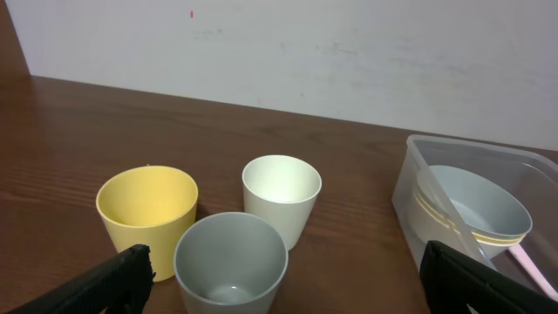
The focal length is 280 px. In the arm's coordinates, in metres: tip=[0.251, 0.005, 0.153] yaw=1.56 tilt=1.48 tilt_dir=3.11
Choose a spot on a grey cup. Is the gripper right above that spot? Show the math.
Grey cup: pixel (231, 253)
Going straight down, the gripper lands: below the image
Gap right in the image: about -0.022 m
Gap up in the image: about 0.099 m
Image right, in the arm's axes = (cos(yaw), sin(yaw)) = (cos(1.56), sin(1.56)) = (0.011, 1.000)
Image up, in the arm's axes = (-sin(yaw), cos(yaw)) = (-1.000, 0.011)
Move = gap right * image right + gap up * image up = -0.022 * (0.011, 1.000) + 0.099 * (-1.000, 0.011) = (-0.099, -0.021) m
Goal = tip + move = (0.251, 0.005) + (-0.099, -0.021) = (0.152, -0.016) m
Distance to move = sqrt((-0.099)^2 + (-0.021)^2) = 0.101 m
Lined up (within 0.02 m)? 0.101 >= 0.02, so no
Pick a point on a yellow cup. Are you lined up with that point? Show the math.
Yellow cup: pixel (148, 196)
Going straight down, the gripper lands: below the image
Gap right in the image: about -0.110 m
Gap up in the image: about 0.146 m
Image right, in the arm's axes = (cos(yaw), sin(yaw)) = (cos(1.56), sin(1.56)) = (0.011, 1.000)
Image up, in the arm's axes = (-sin(yaw), cos(yaw)) = (-1.000, 0.011)
Move = gap right * image right + gap up * image up = -0.110 * (0.011, 1.000) + 0.146 * (-1.000, 0.011) = (-0.147, -0.108) m
Goal = tip + move = (0.251, 0.005) + (-0.147, -0.108) = (0.104, -0.103) m
Distance to move = sqrt((-0.147)^2 + (-0.108)^2) = 0.182 m
Lined up (within 0.02 m)? 0.182 >= 0.02, so no
